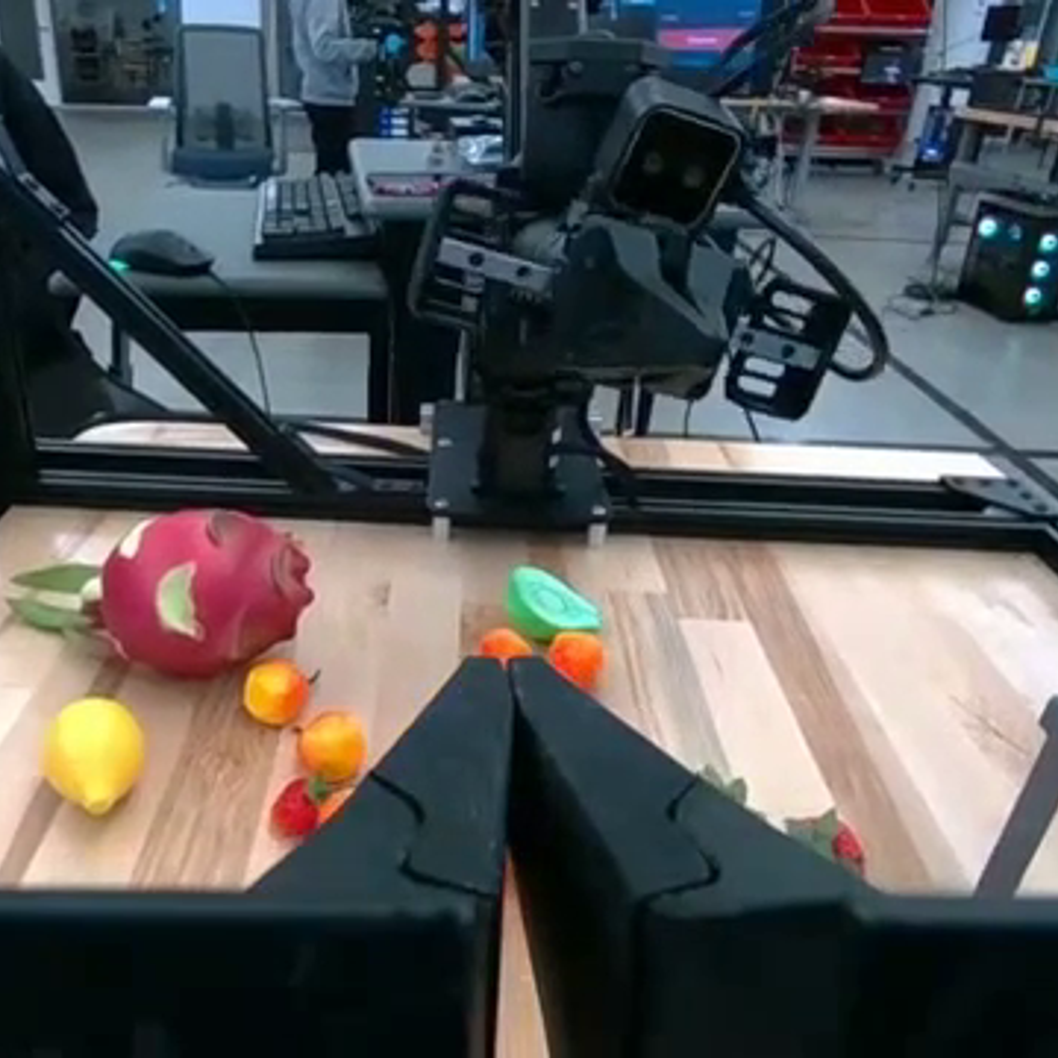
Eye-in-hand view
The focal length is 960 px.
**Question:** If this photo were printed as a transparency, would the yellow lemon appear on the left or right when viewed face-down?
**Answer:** right

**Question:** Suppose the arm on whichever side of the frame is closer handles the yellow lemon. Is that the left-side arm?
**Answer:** yes

